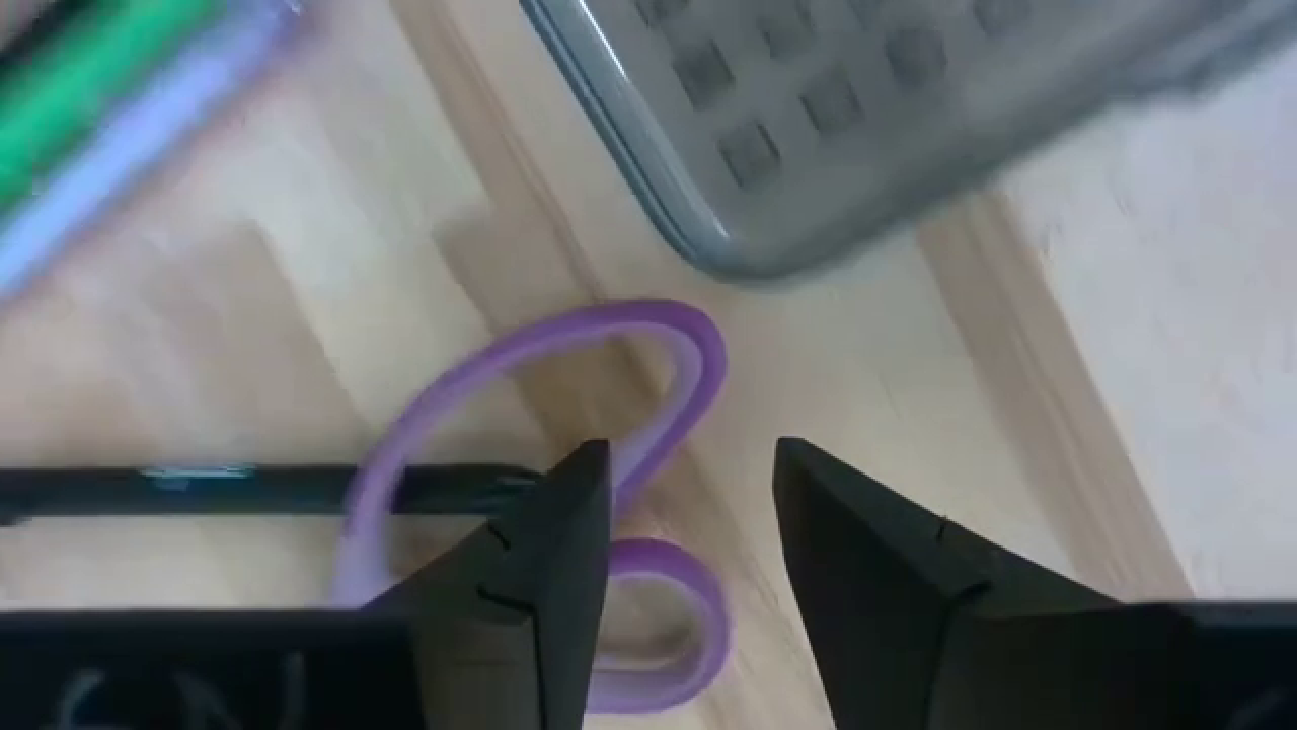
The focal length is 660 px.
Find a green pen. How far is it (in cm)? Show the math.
Location: (96, 59)
Edge pixels: (49, 40), (111, 104)
Size in pixels = sqrt((111 - 49)**2 + (104 - 40)**2) = 89 px
True size ~ 1.6 cm
Depth = focal length * true size / size in pixels = 660 * 1.6 / 89 = 11.9 cm
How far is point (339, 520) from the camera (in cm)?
13.6
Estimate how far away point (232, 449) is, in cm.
13.6
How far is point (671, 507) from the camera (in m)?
0.132
